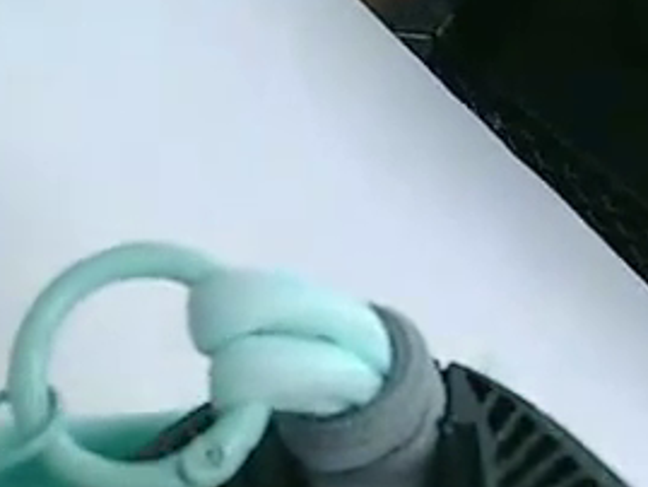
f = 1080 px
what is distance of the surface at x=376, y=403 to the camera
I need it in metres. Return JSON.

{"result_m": 0.120}

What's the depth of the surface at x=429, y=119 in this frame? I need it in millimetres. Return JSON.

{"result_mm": 462}

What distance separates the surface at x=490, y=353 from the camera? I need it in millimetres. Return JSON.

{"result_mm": 405}

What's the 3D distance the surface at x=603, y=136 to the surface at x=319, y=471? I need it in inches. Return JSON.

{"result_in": 20.5}

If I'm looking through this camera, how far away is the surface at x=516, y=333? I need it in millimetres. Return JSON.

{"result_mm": 414}

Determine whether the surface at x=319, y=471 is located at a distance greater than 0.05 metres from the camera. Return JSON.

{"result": true}

